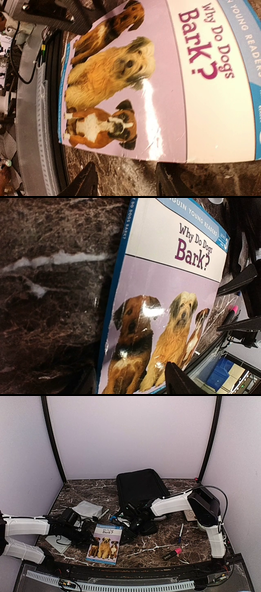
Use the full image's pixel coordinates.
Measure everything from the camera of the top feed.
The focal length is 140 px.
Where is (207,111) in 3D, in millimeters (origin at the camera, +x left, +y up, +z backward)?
(-49, -8, -75)

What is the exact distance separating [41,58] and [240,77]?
0.37 m

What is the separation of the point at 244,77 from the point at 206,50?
3.0 centimetres

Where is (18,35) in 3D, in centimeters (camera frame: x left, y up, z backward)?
(53.9, 31.4, -50.1)

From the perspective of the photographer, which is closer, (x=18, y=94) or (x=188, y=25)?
(x=188, y=25)

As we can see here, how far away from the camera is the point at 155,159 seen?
3.60 inches

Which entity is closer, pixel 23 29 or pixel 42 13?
pixel 42 13

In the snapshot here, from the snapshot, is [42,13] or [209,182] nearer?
[209,182]

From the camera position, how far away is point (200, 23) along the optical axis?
0.263 ft

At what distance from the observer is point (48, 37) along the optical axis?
26.6 centimetres

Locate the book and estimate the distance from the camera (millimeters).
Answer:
(134, 77), 110 millimeters

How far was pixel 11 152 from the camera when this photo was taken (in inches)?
24.59

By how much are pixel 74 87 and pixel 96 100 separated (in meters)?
0.05

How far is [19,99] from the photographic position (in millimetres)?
461

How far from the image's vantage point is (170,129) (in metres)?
0.09

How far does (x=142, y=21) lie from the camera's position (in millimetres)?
113

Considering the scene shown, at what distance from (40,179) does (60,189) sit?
4.65 inches

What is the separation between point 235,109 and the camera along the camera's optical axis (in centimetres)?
6.4
